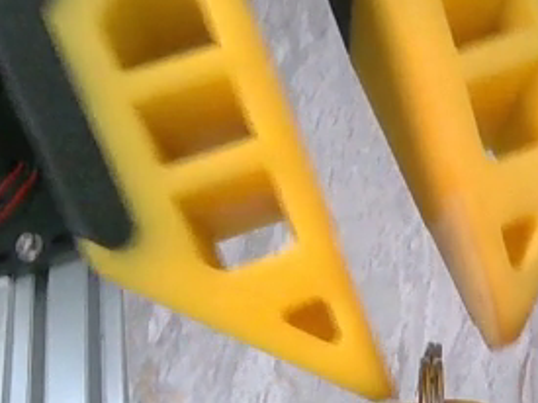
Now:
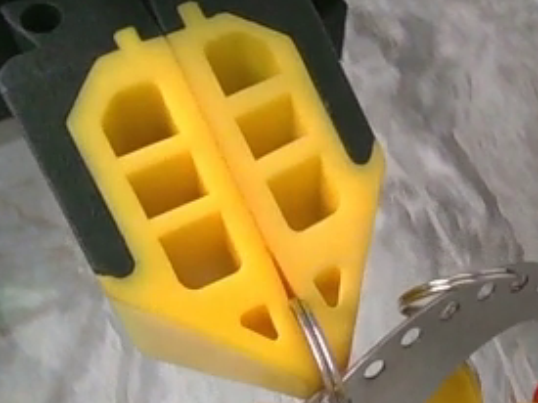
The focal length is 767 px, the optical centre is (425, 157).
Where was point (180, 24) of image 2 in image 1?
moved
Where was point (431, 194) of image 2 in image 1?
out of view
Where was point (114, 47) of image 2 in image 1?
moved
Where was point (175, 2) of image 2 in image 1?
moved
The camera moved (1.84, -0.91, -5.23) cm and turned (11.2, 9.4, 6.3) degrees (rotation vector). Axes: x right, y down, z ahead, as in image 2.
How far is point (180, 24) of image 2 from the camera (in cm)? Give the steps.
Match in image 1: it moved, so can't triangulate
Depth ≈ 12.7 cm
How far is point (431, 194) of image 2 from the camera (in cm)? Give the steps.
Match in image 1: out of view, so can't triangulate
Depth ≈ 52.3 cm
